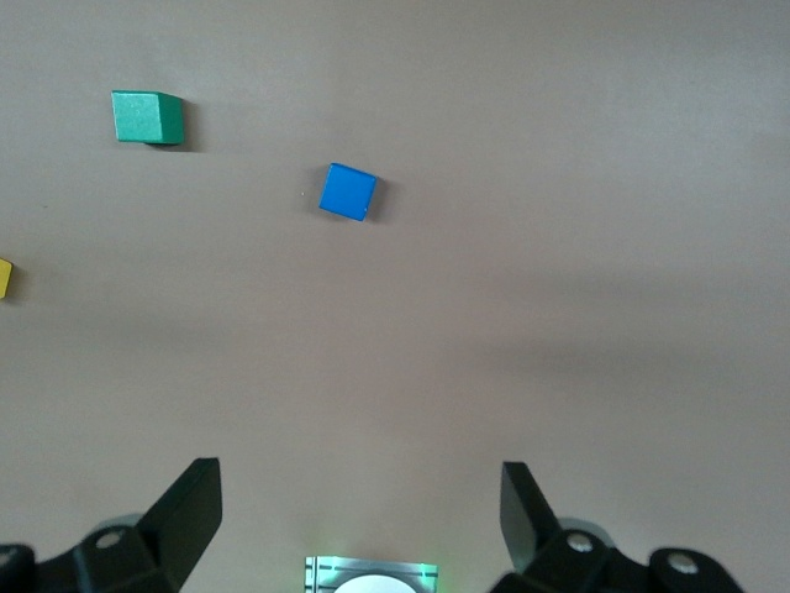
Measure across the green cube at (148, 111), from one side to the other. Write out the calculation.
Physical size ≈ 4.9 cm
Edge pixels: (148, 92), (148, 142)
Apparent size = 142 - 92 = 50 px
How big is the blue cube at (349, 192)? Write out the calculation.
Physical size ≈ 5.1 cm
Edge pixels: (324, 184), (370, 199)
Apparent size = √((370 - 324)² + (199 - 184)²) = 48 px
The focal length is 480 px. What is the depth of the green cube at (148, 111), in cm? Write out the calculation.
Distance from the camera = focal length · physical size / apparent size = 480 · 4.9 / 50 = 47.0 cm
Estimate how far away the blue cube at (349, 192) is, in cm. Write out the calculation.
Distance from the camera = focal length · physical size / apparent size = 480 · 5.1 / 48 = 51.0 cm
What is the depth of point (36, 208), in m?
0.561
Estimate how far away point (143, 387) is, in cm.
62.3
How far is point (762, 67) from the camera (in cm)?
50.5
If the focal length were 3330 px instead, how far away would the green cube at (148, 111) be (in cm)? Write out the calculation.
Distance from the camera = focal length · physical size / apparent size = 3330 · 4.9 / 50 = 326.3 cm
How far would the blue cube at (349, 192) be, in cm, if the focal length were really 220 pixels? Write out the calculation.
Distance from the camera = focal length · physical size / apparent size = 220 · 5.1 / 48 = 23.4 cm
